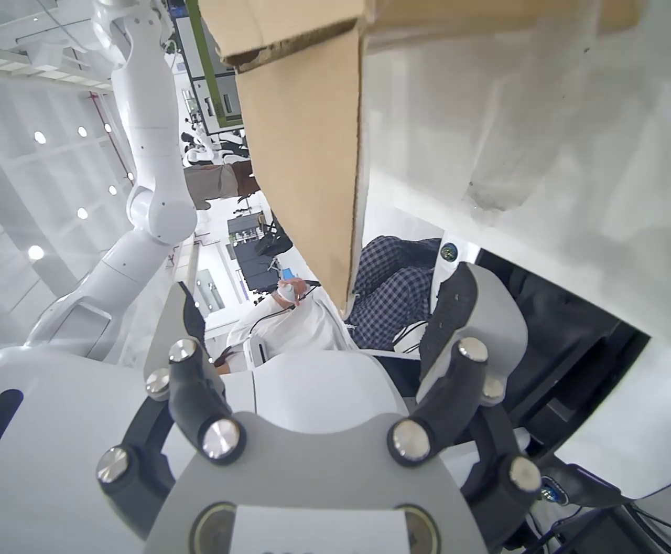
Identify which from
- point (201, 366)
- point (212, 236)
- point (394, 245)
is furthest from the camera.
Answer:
point (212, 236)

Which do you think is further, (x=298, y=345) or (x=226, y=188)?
(x=226, y=188)

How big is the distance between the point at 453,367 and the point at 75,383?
1.358 feet

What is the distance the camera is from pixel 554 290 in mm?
491

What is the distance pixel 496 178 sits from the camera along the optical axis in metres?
0.206

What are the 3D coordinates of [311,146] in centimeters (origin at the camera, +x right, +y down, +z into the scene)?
(-0.6, -6.0, 12.3)

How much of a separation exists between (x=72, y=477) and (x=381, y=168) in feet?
1.593

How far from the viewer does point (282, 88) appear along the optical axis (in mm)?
139

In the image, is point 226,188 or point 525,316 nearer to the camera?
point 525,316

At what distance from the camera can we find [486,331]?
0.075 m

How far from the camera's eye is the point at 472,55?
0.592 feet

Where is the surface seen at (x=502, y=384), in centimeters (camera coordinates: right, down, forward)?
(5.8, 3.7, 7.6)

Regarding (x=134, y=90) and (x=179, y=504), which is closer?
(x=179, y=504)

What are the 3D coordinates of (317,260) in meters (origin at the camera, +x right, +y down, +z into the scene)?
(-0.003, -0.004, 0.159)

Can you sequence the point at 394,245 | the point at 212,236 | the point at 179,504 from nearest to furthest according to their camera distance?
the point at 179,504 → the point at 394,245 → the point at 212,236

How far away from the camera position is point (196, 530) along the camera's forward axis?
4.5 centimetres

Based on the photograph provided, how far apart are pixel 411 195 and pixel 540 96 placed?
0.170m

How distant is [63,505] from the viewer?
19.7cm

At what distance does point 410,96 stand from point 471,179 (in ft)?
0.365

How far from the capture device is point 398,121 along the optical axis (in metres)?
0.287

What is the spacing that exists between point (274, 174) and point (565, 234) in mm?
232

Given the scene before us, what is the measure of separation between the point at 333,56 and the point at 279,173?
0.393 ft

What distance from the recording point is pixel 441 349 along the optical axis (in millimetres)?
82
